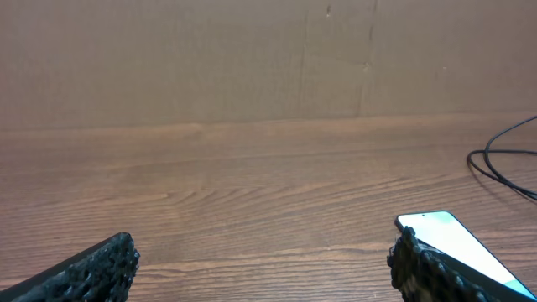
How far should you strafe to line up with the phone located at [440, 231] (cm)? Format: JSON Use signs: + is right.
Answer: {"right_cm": 20.5}
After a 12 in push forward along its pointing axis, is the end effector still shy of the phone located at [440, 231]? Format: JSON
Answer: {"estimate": false}
